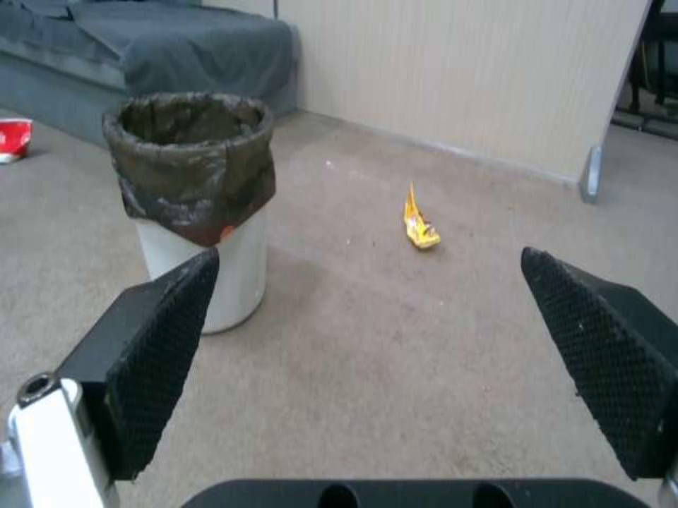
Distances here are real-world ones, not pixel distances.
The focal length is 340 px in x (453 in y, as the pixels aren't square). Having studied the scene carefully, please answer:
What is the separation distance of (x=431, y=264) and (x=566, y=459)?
1.361ft

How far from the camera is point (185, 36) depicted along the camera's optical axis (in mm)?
1066

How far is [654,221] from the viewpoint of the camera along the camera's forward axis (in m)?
1.119

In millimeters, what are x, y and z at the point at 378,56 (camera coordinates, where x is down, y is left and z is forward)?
(-632, -164, 1472)

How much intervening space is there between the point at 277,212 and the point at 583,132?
1.107m

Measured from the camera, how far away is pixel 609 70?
1132 mm

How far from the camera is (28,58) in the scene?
3.965ft

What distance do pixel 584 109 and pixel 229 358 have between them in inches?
51.93

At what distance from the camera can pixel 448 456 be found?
0.497 meters

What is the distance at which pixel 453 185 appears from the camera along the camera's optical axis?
3.959 feet

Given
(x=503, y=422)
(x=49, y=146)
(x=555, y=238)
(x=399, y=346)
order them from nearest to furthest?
(x=503, y=422) → (x=399, y=346) → (x=555, y=238) → (x=49, y=146)

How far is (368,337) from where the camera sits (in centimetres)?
65.6

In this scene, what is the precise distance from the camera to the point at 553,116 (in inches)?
49.44

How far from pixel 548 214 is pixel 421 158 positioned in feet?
1.579

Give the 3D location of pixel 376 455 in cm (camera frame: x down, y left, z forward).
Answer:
(21.4, -5.1, 48.9)

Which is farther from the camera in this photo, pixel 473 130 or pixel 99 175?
pixel 473 130

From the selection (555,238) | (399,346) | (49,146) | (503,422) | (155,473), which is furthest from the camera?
(49,146)

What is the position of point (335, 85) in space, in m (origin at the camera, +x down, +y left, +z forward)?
(-0.595, 0.025, 1.619)

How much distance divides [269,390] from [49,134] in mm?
1263

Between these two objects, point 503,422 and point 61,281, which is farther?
point 61,281

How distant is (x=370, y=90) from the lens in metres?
1.546

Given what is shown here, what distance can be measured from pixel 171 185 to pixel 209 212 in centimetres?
5.8

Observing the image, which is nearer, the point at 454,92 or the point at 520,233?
the point at 520,233
